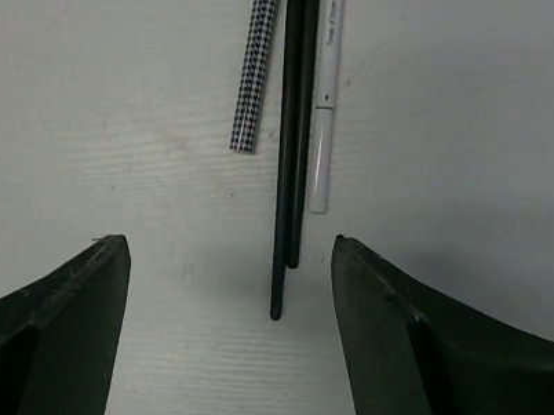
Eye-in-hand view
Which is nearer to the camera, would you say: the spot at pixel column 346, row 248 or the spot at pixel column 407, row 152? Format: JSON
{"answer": "spot at pixel column 346, row 248"}

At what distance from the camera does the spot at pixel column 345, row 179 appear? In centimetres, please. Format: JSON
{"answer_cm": 21.1}

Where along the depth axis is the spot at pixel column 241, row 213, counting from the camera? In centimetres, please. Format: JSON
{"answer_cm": 21.5}

